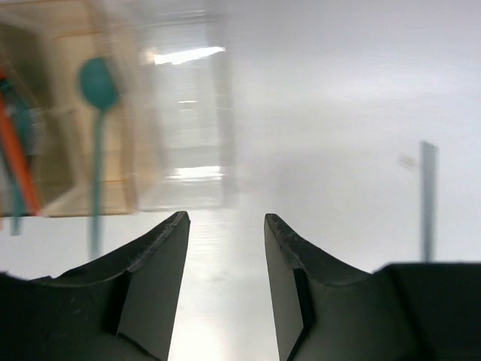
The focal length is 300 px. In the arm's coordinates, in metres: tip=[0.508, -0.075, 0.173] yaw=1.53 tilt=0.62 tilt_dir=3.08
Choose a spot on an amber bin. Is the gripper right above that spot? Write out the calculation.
Amber bin: at (64, 161)
Where the gripper would land: (230, 162)
Offset right in the image: about -0.159 m
Offset up in the image: about 0.004 m
Image right, in the arm's axes = (cos(yaw), sin(yaw)) = (cos(1.53), sin(1.53)) = (0.041, 0.999)
Image up, in the arm's axes = (-sin(yaw), cos(yaw)) = (-0.999, 0.041)
Move = offset right * image right + offset up * image up = -0.159 * (0.041, 0.999) + 0.004 * (-0.999, 0.041) = (-0.011, -0.159) m
Goal = tip + move = (0.508, -0.075) + (-0.011, -0.159) = (0.497, -0.234) m
Distance to move = sqrt((-0.011)^2 + (-0.159)^2) = 0.159 m
Lined up (within 0.02 m)? 0.159 >= 0.02, so no
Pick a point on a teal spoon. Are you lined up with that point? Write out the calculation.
Teal spoon: at (98, 84)
Where the gripper would land: (230, 162)
Offset right in the image: about -0.120 m
Offset up in the image: about 0.074 m
Image right, in the arm's axes = (cos(yaw), sin(yaw)) = (cos(1.53), sin(1.53)) = (0.041, 0.999)
Image up, in the arm's axes = (-sin(yaw), cos(yaw)) = (-0.999, 0.041)
Move = offset right * image right + offset up * image up = -0.120 * (0.041, 0.999) + 0.074 * (-0.999, 0.041) = (-0.079, -0.117) m
Goal = tip + move = (0.508, -0.075) + (-0.079, -0.117) = (0.429, -0.192) m
Distance to move = sqrt((-0.079)^2 + (-0.117)^2) = 0.141 m
Lined up (within 0.02 m)? 0.141 >= 0.02, so no
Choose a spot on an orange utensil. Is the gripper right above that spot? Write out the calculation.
Orange utensil: at (20, 161)
Where the gripper would land: (230, 162)
Offset right in the image: about -0.171 m
Offset up in the image: about 0.012 m
Image right, in the arm's axes = (cos(yaw), sin(yaw)) = (cos(1.53), sin(1.53)) = (0.041, 0.999)
Image up, in the arm's axes = (-sin(yaw), cos(yaw)) = (-0.999, 0.041)
Move = offset right * image right + offset up * image up = -0.171 * (0.041, 0.999) + 0.012 * (-0.999, 0.041) = (-0.019, -0.170) m
Goal = tip + move = (0.508, -0.075) + (-0.019, -0.170) = (0.489, -0.245) m
Distance to move = sqrt((-0.019)^2 + (-0.170)^2) = 0.171 m
Lined up (within 0.02 m)? 0.171 >= 0.02, so no
